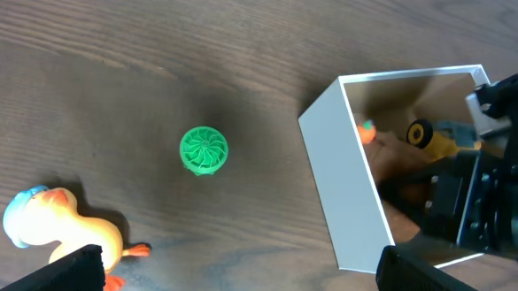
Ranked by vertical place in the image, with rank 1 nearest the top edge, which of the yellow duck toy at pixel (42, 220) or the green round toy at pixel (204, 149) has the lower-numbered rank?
The green round toy.
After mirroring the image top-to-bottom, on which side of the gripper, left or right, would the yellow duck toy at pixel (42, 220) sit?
Left.
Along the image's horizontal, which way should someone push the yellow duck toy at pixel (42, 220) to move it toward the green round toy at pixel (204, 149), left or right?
Right.
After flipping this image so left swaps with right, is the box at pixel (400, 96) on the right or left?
Left.
